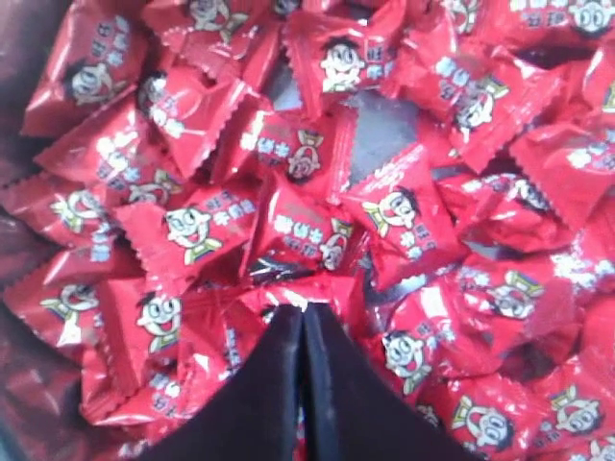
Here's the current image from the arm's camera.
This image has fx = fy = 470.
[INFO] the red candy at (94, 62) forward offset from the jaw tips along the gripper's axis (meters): 0.024
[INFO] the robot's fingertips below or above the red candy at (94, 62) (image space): below
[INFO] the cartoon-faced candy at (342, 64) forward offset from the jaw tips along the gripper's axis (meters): 0.032
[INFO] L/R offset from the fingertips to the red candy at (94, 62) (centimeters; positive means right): -5.2
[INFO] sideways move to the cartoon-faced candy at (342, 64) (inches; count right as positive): +0.4
